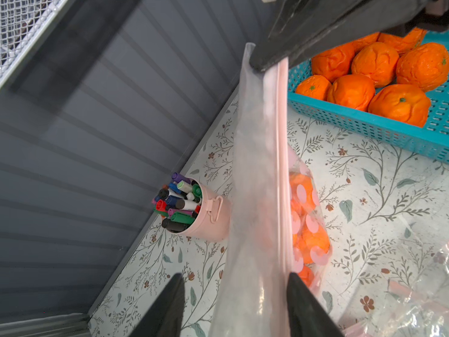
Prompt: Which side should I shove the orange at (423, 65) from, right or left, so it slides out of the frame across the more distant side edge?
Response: right

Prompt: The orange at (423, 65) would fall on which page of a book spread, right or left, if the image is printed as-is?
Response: right

